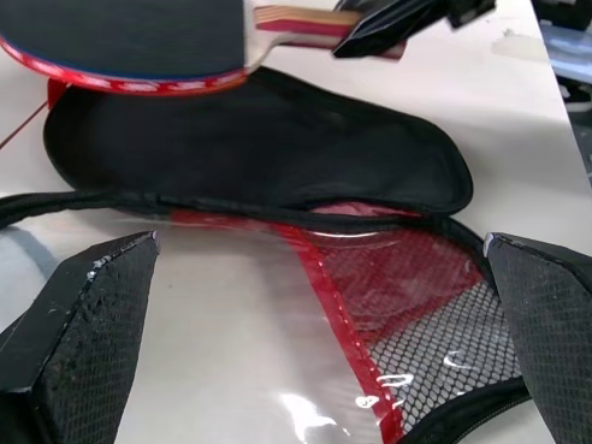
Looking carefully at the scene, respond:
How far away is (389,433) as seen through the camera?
198mm

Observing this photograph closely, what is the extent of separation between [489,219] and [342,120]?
115 mm

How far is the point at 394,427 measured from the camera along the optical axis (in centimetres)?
20.0

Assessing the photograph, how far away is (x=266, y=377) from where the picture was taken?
0.211 metres

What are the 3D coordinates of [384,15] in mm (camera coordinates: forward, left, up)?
(260, -49, 114)

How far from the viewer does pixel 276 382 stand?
0.210m

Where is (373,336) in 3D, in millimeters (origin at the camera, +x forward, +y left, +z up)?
(224, -36, -53)

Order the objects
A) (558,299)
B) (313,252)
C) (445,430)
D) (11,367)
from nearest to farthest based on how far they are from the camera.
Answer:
1. (11,367)
2. (558,299)
3. (445,430)
4. (313,252)

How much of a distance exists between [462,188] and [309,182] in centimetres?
9.3

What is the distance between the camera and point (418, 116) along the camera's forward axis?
357mm

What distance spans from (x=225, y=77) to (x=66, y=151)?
4.10 inches

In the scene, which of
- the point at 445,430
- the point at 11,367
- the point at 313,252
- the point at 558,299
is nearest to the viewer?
the point at 11,367

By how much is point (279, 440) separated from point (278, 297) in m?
0.067

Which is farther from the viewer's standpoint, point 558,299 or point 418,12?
point 418,12

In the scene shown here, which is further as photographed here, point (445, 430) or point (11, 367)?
point (445, 430)

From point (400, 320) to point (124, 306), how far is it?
0.572ft

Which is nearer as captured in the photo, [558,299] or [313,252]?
[558,299]

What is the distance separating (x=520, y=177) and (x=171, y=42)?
24.2 centimetres

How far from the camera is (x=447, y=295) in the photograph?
0.248m

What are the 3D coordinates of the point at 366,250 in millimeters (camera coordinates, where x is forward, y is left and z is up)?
(256, -37, -15)

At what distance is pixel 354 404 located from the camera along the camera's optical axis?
208mm

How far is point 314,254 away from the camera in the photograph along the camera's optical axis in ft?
0.812

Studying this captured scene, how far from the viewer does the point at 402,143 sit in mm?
319
